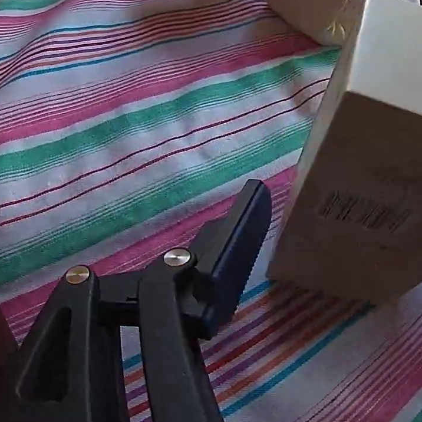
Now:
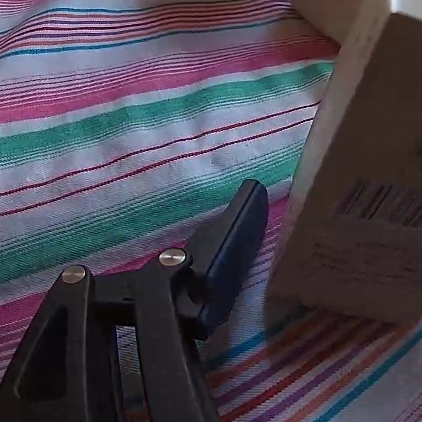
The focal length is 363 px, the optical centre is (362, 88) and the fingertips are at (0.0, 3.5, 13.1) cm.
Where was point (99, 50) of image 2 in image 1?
[98, 64]
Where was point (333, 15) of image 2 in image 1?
[305, 13]
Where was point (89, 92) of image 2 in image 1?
[93, 103]
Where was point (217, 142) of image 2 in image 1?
[204, 138]
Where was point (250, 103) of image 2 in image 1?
[231, 102]
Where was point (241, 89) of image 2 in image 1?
[223, 90]
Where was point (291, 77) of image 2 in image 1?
[267, 75]
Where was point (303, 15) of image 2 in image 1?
[279, 13]
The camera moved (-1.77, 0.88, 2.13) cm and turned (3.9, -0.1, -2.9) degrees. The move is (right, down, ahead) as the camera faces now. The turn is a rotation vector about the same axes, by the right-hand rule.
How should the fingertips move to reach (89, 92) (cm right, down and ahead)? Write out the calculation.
Match in image 1: (93, 103)
Lens distortion: large, but it has little effect on this depth
Corrected for the turn = (93, 103) rotated by (-3.9, 0.1, 2.9) degrees = (92, 114)
Disparity in y = 114 − 92 = 22 px
Pixels from centre = 114 − 88 = 26 px
Depth = (focal length × move down − pixels from centre × move ahead) ÷ disparity = (363 × 0.88 − 26 × 2.13) ÷ 22 = (319.44 − 55.38) ÷ 22 = 264.06 ÷ 22 = 12.0 cm
Right of the camera ≈ -11.4 cm
Down from the camera ≈ 0.1 cm
Offset = (right, down, depth) − fingertips = (-11.4, 0.1, 12.0) − (0.0, 3.5, 13.1) = (-11.4, -3.4, -1.1) cm
Would closing now pinch that exact spot? no
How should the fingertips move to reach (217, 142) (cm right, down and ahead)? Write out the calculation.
Match in image 1: (204, 138)
Lens distortion: too large to triangulate
Depth by eye ≈ 13.6 cm
Right of the camera ≈ -5.8 cm
Down from the camera ≈ 2.1 cm
Offset = (right, down, depth) − fingertips = (-5.8, 2.1, 13.6) − (0.0, 3.5, 13.1) = (-5.8, -1.4, 0.5) cm
Would closing now pinch that exact spot? no
